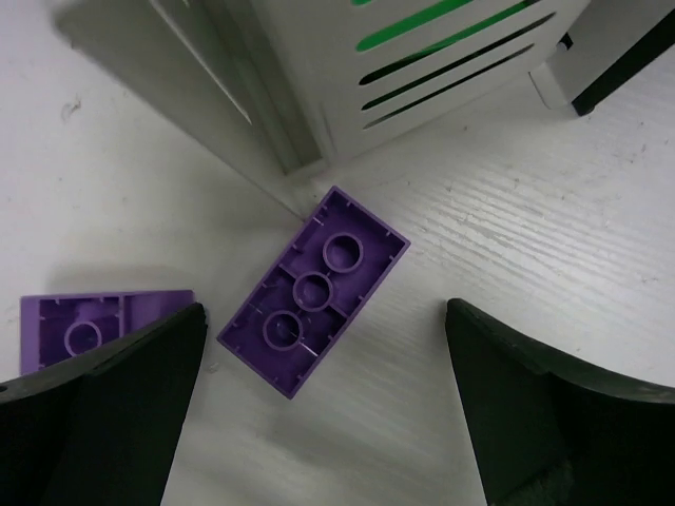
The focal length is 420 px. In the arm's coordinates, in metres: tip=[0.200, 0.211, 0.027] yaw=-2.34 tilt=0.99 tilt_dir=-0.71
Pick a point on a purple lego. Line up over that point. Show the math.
Purple lego: pixel (339, 258)
Spot straight below the gripper: (325, 309)
Error right in the picture ≈ 0.006 m
Error up in the picture ≈ 0.017 m
Picture right, in the arm's axes = (cos(yaw), sin(yaw)) = (cos(-2.34), sin(-2.34)) = (-0.696, -0.718)
Picture up, in the arm's axes = (-sin(yaw), cos(yaw)) = (0.718, -0.696)
Move = error right × picture right + error up × picture up = 0.006 × (-0.696, -0.718) + 0.017 × (0.718, -0.696) = (0.008, -0.016) m
New position = tip + move = (0.200, 0.211) + (0.008, -0.016) = (0.208, 0.195) m
Distance to move = √(0.008² + (-0.016)²) = 0.018 m
Lined up already (within 0.02 m)? 0.018 < 0.02, so yes
